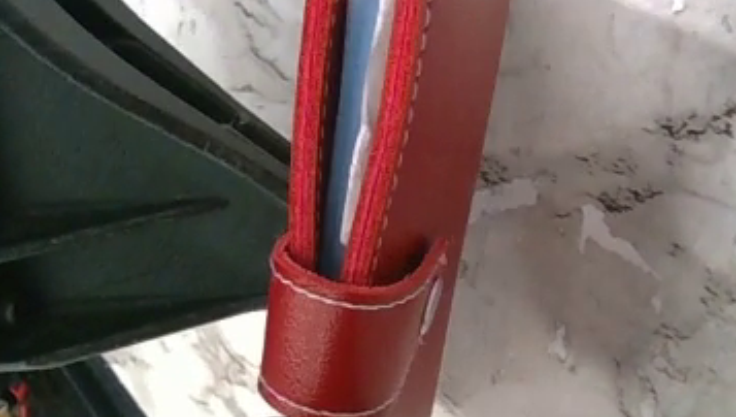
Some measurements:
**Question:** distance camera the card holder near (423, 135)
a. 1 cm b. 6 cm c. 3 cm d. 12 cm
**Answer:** d. 12 cm

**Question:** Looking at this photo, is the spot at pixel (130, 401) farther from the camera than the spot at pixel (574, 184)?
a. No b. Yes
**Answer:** b. Yes

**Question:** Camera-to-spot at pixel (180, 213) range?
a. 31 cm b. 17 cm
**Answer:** b. 17 cm

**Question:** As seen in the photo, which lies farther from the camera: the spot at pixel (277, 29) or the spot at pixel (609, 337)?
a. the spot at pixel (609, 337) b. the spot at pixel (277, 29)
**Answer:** b. the spot at pixel (277, 29)

